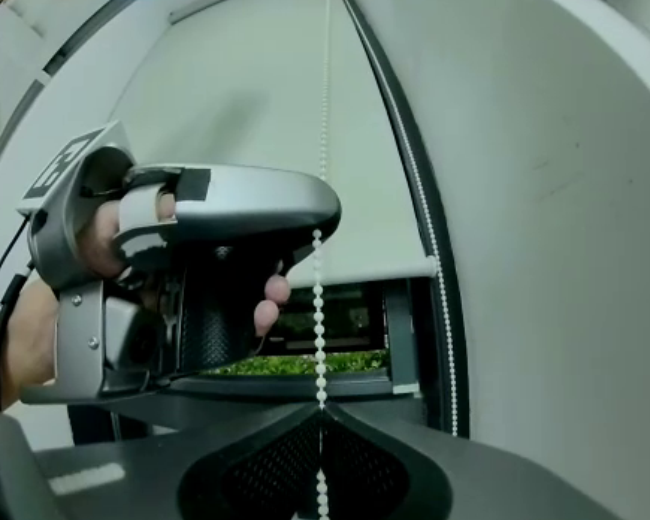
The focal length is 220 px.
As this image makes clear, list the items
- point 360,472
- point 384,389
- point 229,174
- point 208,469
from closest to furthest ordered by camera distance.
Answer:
point 208,469 < point 360,472 < point 229,174 < point 384,389

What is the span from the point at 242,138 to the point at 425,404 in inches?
17.80

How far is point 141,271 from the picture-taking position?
92 mm

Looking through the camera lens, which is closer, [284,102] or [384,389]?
[384,389]

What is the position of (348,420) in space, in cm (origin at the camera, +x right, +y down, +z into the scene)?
(1.0, 6.6, 7.8)

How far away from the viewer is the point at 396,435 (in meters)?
0.063

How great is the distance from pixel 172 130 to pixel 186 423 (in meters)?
0.518

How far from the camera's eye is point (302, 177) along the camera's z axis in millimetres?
104

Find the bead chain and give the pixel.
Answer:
(319, 311)

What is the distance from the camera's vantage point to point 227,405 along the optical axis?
25.9cm

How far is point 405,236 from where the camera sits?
251mm

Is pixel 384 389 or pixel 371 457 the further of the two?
pixel 384 389

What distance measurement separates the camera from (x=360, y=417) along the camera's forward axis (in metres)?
0.080

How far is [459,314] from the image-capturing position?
214 millimetres

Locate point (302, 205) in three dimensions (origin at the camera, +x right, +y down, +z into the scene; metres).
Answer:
(-0.010, -0.024, 0.099)

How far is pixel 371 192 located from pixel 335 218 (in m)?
0.188

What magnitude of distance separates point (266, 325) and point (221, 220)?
0.056 m

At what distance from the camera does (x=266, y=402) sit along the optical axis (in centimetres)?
25.4
